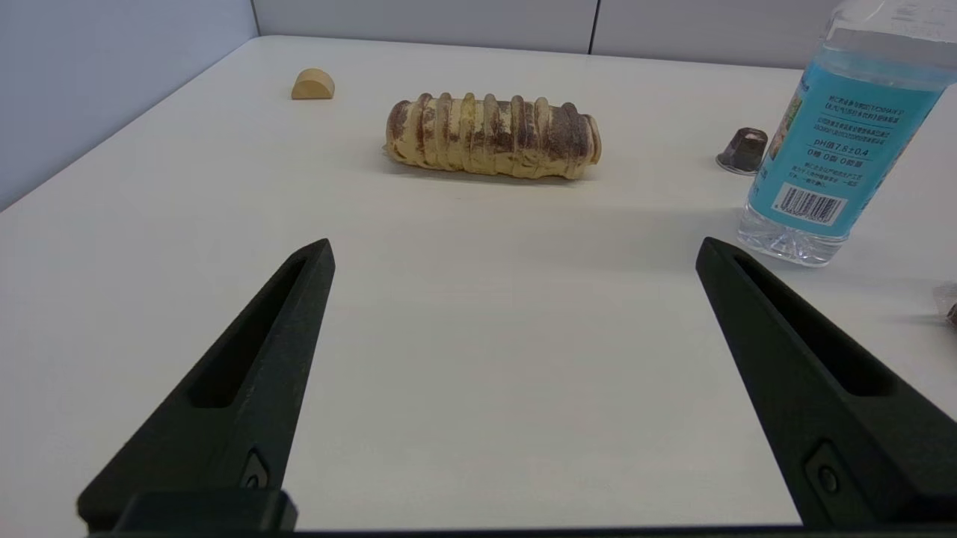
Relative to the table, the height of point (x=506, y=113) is 4 cm.
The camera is 18 cm above the table.
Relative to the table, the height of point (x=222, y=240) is 0 cm.
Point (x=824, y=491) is 10 cm above the table.
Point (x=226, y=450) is 11 cm above the table.
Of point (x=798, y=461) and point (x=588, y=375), point (x=798, y=461) is higher.
